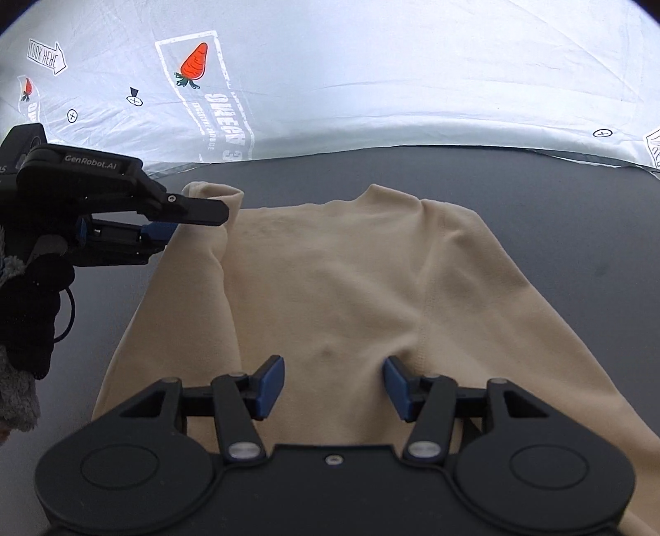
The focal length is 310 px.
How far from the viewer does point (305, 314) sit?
0.218 metres

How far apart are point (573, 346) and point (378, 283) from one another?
14.9 centimetres

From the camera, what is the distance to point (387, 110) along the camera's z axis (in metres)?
0.290

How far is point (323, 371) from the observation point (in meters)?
0.187

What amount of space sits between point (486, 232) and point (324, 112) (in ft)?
0.721

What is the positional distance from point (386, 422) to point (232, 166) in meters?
0.378

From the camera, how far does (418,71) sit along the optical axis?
23.4 cm

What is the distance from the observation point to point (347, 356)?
0.623 ft

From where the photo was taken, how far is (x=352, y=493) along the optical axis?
46mm

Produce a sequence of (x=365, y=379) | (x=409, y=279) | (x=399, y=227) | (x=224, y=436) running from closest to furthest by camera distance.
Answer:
(x=224, y=436) → (x=365, y=379) → (x=409, y=279) → (x=399, y=227)

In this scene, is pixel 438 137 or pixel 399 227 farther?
pixel 438 137

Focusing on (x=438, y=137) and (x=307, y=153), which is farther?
(x=307, y=153)

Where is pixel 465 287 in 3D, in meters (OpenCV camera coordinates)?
(0.092, 0.001, 0.207)

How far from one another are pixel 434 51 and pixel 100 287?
0.442 meters

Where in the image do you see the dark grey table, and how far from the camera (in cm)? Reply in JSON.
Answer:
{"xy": [557, 197], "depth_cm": 25.0}

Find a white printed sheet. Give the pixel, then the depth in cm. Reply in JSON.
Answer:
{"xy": [371, 83], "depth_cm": 25.7}

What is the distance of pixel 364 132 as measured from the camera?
0.327 metres

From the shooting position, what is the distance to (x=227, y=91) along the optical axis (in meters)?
0.286

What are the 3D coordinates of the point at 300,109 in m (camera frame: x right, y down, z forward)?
(-0.041, -0.199, 0.305)
